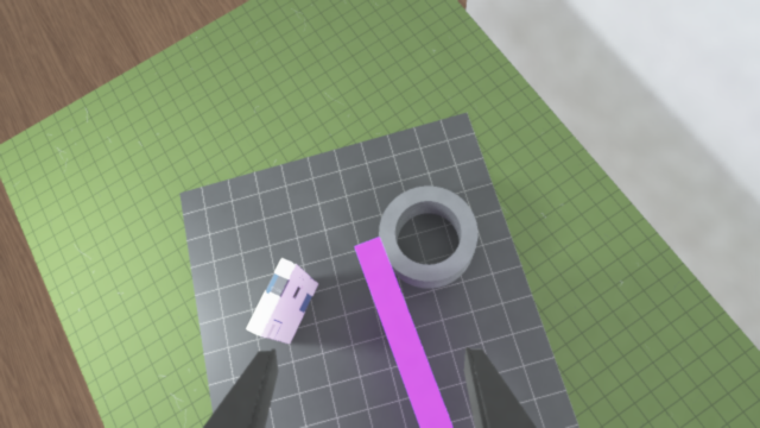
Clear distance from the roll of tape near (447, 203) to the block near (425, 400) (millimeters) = 7 mm
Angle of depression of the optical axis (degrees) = 72°
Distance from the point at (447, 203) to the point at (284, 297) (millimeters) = 214 mm
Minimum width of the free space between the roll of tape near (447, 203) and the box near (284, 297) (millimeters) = 87 mm
